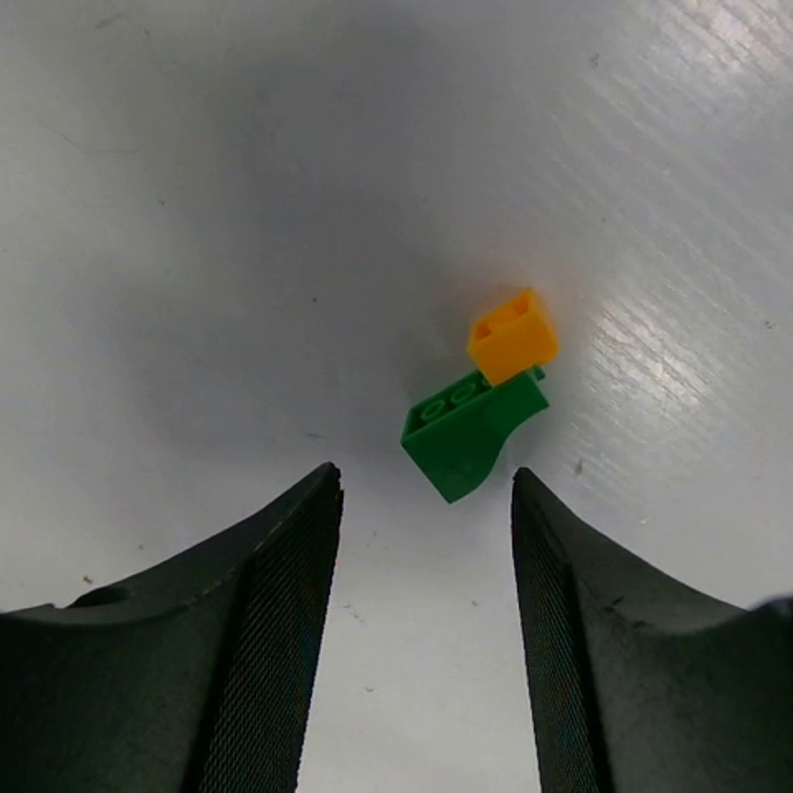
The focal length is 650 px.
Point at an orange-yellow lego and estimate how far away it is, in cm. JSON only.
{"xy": [512, 336], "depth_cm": 12.8}
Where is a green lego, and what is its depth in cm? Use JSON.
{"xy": [465, 435], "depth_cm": 13.8}
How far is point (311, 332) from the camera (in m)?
0.145
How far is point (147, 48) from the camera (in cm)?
12.1
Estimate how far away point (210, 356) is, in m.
0.150
